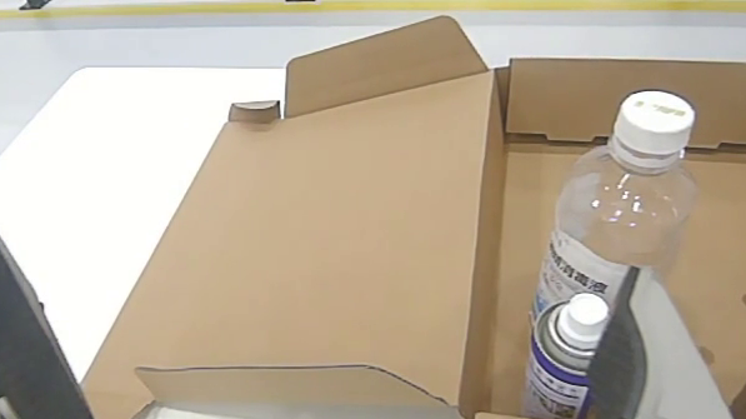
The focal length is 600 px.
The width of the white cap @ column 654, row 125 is three centimetres.
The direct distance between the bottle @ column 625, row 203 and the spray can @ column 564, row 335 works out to seven centimetres.
